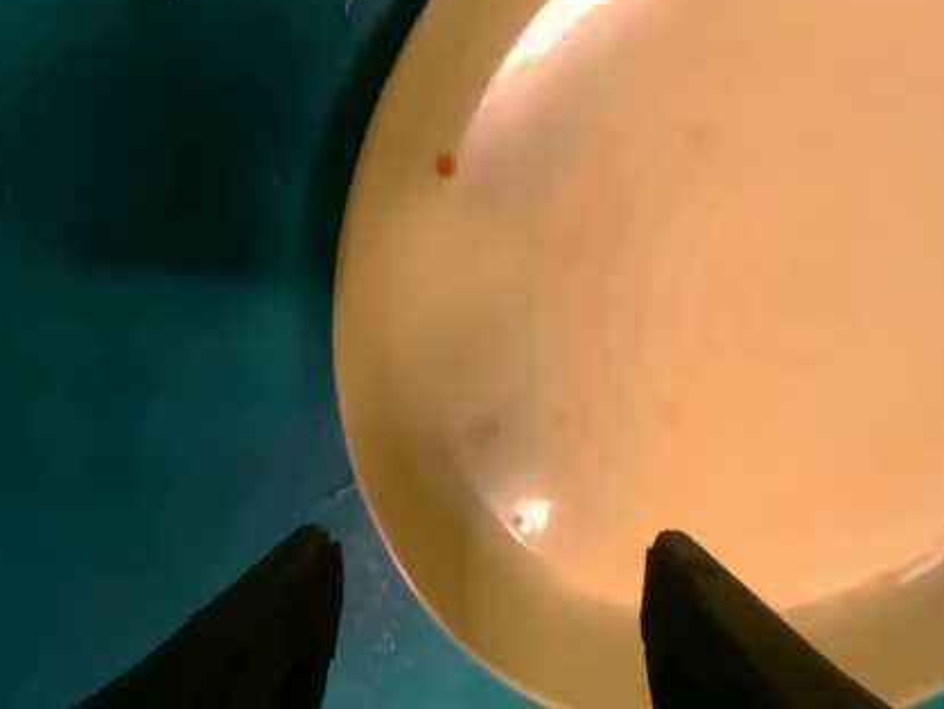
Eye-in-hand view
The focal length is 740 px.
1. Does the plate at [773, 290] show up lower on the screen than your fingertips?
No.
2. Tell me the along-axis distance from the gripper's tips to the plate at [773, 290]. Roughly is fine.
6 centimeters.
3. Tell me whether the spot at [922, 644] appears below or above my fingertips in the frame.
Below.
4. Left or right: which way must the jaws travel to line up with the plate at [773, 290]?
Right.
